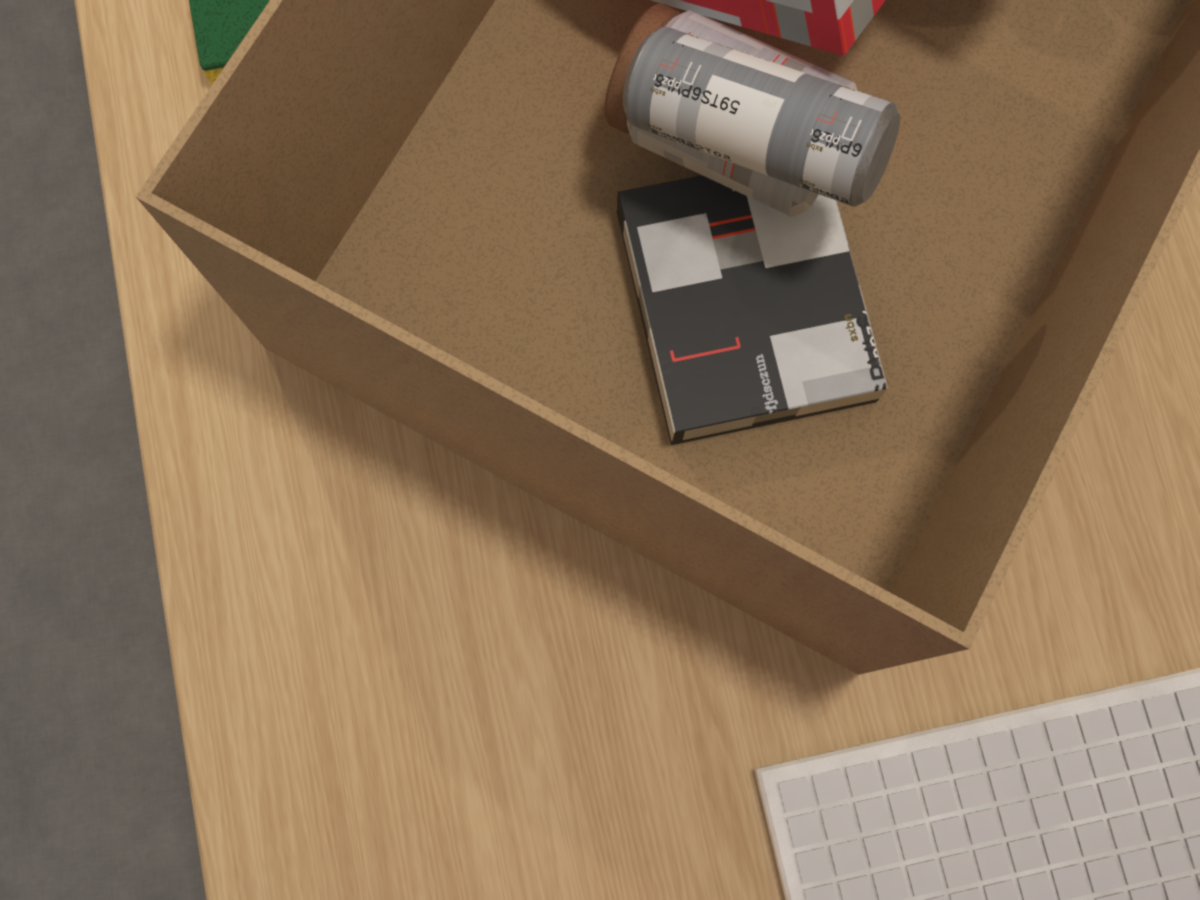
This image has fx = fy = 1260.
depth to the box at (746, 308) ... 73.2 cm
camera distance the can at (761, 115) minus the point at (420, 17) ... -9.9 cm
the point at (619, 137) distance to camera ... 79.1 cm
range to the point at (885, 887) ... 67.9 cm
